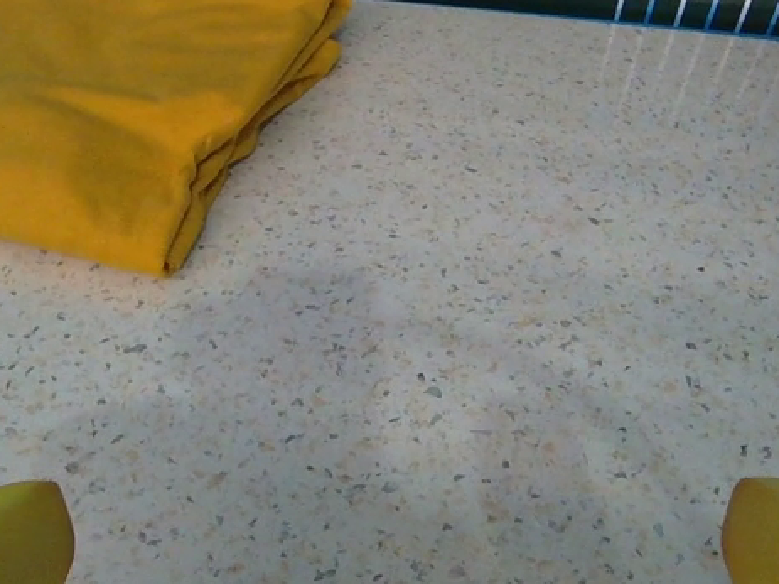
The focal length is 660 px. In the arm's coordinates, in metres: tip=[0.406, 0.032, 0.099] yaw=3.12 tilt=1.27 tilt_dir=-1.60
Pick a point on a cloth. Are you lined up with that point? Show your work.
Cloth: at (51, 98)
Going straight down, the gripper lands: below the picture
Gap right in the picture ~ -0.141 m
Gap up in the picture ~ 0.203 m
Picture right, in the arm's axes = (cos(yaw), sin(yaw)) = (cos(3.12), sin(3.12)) = (-1.000, 0.022)
Picture up, in the arm's axes = (-sin(yaw), cos(yaw)) = (-0.022, -1.000)
Move = gap right * picture right + gap up * picture up = -0.141 * (-1.000, 0.022) + 0.203 * (-0.022, -1.000) = (0.137, -0.206) m
Target = tip + move = (0.406, 0.032) + (0.137, -0.206) = (0.543, -0.174) m
Length of the move = sqrt(0.137**2 + (-0.206)**2) = 0.247 m
Lined up (within 0.02 m)? 0.247 >= 0.02, so no
